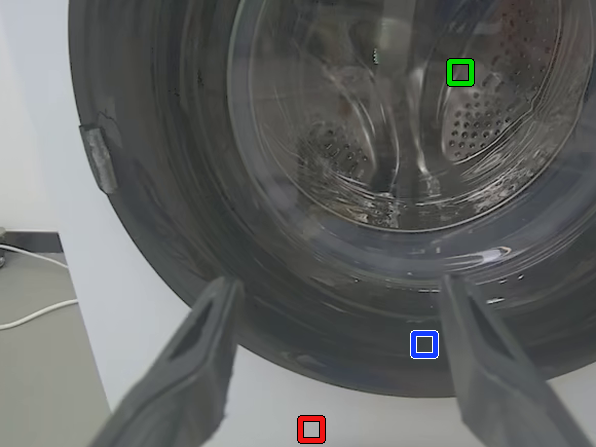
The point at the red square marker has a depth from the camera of 0.524 m.
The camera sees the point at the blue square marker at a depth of 0.412 m.
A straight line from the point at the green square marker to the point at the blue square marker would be 0.223 m long.
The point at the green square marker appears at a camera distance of 0.396 m.
